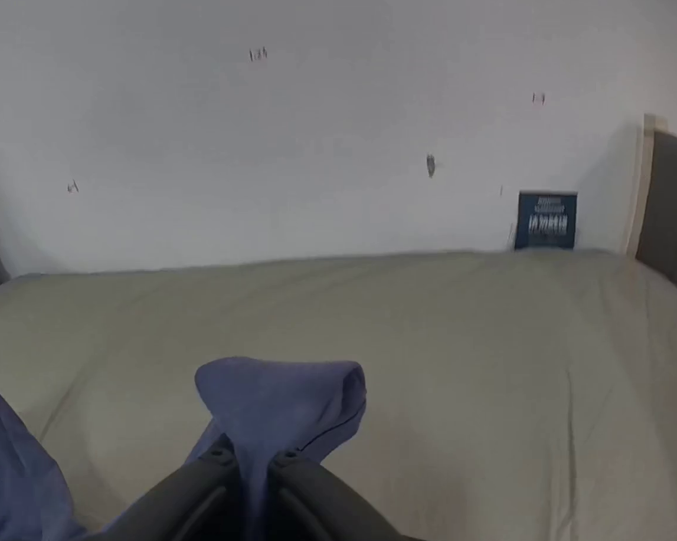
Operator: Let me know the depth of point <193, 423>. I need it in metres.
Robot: 0.361 metres.
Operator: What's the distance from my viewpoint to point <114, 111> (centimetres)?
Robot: 65.6 centimetres.
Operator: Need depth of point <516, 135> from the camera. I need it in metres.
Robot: 0.669 metres.
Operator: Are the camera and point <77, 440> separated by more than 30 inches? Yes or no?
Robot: No.
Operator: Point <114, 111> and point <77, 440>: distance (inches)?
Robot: 30.1 inches.
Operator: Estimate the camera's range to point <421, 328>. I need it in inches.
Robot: 20.1 inches.
